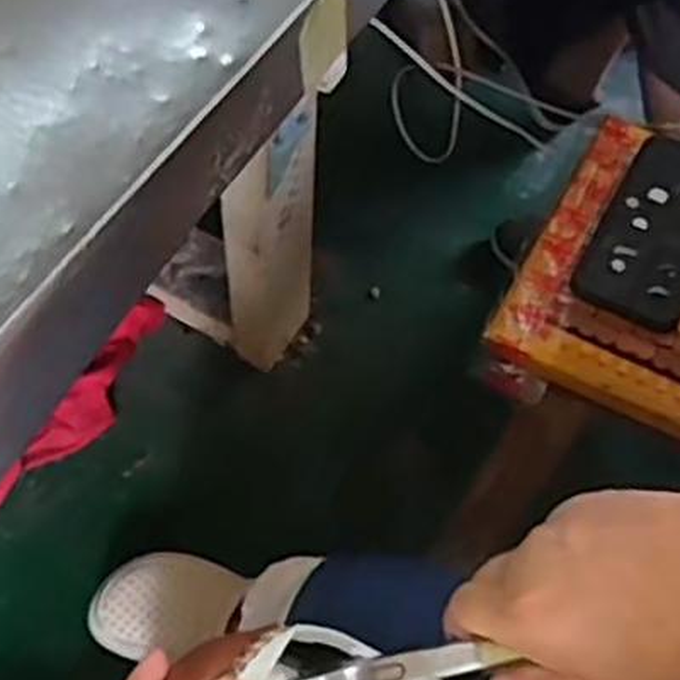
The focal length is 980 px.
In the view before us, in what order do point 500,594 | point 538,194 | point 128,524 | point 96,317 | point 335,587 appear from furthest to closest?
point 538,194, point 128,524, point 335,587, point 96,317, point 500,594

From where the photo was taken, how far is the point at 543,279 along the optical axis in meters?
0.704

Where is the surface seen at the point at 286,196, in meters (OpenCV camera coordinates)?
(-0.051, -0.135, 0.931)

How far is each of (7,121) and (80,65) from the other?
0.150ft

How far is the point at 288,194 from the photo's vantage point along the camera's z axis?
36.70 inches

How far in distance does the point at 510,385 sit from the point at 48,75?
392mm

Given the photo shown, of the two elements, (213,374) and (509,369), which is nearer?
(509,369)

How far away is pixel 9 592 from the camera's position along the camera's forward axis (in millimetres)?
1052

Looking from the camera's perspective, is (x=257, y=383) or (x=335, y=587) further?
(x=257, y=383)

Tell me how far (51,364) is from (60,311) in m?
0.022

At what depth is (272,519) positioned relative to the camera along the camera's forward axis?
1.139 meters

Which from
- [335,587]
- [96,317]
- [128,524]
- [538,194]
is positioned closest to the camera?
[96,317]

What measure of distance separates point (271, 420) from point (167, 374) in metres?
0.137

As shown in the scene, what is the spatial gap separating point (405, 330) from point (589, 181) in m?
0.518

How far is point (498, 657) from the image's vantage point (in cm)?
38.3

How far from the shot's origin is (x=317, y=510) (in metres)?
1.154

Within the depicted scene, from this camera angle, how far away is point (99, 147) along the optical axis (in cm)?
43.8

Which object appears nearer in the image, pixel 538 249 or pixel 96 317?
pixel 96 317

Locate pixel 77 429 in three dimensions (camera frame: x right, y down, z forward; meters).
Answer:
(-0.303, 0.103, 1.125)

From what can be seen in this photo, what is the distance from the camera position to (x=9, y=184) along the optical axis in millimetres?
428

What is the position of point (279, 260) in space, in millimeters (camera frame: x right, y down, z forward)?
(-62, -80, 1001)

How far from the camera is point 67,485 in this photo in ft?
3.596

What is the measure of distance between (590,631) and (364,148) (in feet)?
3.425
